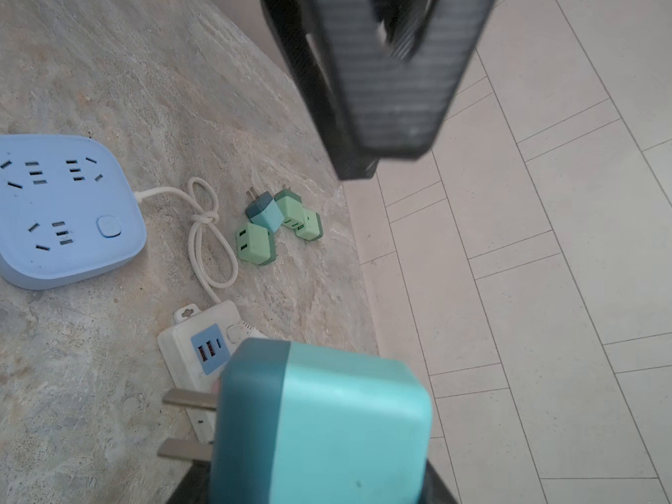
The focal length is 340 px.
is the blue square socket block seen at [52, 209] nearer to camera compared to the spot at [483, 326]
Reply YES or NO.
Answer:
YES
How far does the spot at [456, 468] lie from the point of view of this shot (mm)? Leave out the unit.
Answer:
568
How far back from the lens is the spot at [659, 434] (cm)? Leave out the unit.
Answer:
47.0
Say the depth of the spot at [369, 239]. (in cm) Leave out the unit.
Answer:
73.3
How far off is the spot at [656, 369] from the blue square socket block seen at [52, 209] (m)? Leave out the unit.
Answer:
0.697
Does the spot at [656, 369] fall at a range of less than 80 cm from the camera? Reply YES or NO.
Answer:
YES
